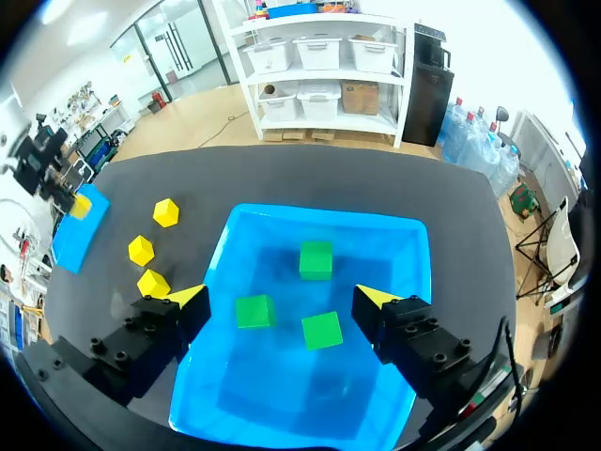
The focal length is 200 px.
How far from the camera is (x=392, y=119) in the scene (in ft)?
4.014

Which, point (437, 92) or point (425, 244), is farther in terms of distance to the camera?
point (437, 92)

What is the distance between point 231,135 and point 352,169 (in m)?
1.729

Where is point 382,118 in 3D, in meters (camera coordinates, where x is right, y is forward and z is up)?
(0.709, 1.242, 0.758)

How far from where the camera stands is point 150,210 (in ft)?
1.018

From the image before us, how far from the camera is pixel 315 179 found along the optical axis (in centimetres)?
27.5

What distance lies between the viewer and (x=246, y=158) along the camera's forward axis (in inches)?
12.92

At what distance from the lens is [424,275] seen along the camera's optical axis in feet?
0.384

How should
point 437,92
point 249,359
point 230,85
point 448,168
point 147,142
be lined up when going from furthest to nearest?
point 230,85 → point 147,142 → point 437,92 → point 448,168 → point 249,359

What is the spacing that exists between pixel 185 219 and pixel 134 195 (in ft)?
0.701

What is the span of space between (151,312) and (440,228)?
0.947ft

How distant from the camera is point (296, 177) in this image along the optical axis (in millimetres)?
284

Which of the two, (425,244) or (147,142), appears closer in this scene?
(425,244)

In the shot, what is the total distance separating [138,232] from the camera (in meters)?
0.288

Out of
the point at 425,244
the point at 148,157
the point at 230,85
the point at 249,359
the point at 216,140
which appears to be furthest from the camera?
the point at 230,85

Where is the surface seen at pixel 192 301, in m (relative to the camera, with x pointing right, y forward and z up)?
(-0.051, 0.090, -0.044)

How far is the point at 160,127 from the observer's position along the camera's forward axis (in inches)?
95.69

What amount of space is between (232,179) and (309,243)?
0.184 metres

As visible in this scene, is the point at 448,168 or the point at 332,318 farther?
the point at 448,168

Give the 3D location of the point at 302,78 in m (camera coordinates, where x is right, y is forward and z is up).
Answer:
(0.090, 1.035, 0.898)

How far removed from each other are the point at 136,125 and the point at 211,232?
4.761m

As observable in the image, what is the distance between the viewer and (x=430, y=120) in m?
1.050

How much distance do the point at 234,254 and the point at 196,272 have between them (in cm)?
9.3
